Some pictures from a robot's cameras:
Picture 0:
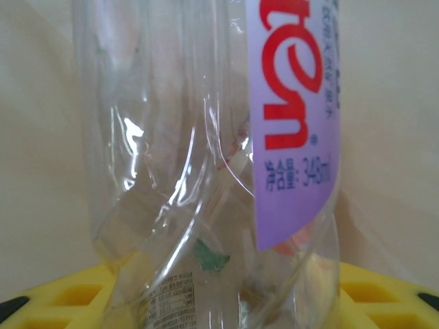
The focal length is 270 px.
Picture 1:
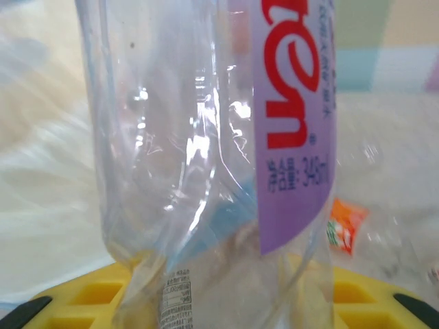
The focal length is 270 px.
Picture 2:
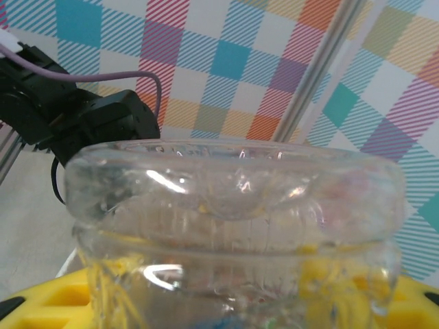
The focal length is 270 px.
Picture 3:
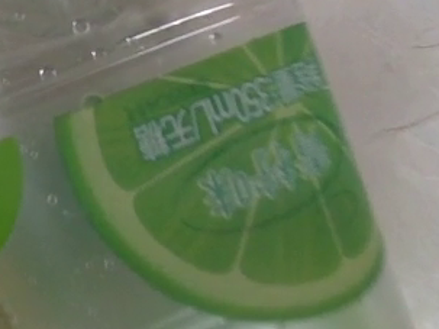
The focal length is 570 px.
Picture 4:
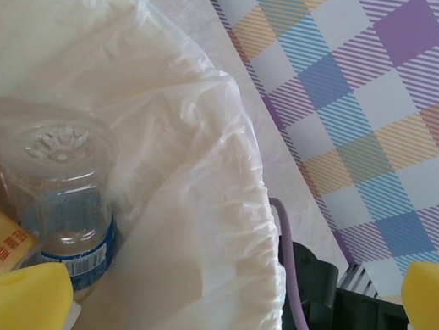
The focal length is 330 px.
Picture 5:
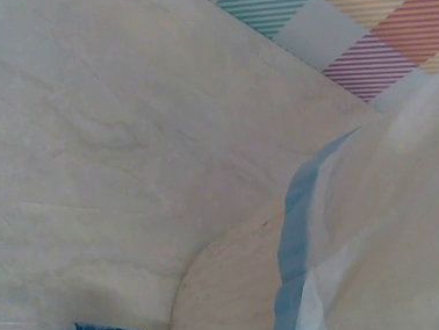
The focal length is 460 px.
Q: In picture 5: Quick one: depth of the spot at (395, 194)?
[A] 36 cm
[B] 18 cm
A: [B]
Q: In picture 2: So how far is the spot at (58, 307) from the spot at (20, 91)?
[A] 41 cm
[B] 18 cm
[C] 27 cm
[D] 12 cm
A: [C]
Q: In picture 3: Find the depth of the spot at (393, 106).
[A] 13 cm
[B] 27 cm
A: [A]
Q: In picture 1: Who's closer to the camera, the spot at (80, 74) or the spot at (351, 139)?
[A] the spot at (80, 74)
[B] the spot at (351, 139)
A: [A]
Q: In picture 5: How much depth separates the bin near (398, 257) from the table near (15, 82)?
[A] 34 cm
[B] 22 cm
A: [B]
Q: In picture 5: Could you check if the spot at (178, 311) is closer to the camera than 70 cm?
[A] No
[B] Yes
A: [B]
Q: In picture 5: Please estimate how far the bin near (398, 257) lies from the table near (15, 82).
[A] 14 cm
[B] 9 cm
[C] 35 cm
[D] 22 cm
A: [C]
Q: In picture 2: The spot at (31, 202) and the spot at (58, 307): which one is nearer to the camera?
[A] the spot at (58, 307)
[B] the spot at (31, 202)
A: [A]
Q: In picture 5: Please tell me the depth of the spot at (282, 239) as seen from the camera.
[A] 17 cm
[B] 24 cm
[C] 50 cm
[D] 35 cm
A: [B]
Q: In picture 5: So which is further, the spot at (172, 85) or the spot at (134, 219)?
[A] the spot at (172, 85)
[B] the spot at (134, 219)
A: [A]
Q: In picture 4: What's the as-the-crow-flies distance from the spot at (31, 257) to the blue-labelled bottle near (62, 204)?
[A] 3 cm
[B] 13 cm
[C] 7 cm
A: [A]
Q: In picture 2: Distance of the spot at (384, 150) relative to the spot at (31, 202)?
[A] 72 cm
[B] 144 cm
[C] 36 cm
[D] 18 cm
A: [A]
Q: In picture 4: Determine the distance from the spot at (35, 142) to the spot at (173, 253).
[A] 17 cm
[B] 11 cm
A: [B]
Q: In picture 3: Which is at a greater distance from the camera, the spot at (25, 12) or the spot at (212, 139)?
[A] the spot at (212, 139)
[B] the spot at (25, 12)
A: [B]
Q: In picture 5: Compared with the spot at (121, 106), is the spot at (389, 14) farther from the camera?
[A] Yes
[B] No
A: [A]
